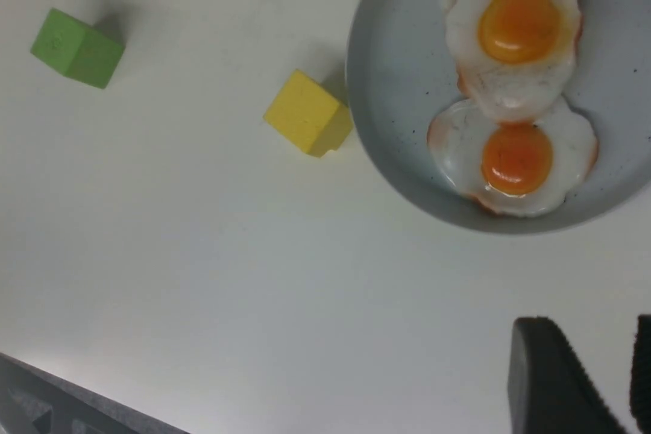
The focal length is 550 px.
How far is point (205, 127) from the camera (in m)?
0.368
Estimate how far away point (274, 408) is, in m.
0.345
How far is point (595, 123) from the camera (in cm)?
29.4
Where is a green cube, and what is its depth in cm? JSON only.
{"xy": [78, 52], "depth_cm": 35.7}
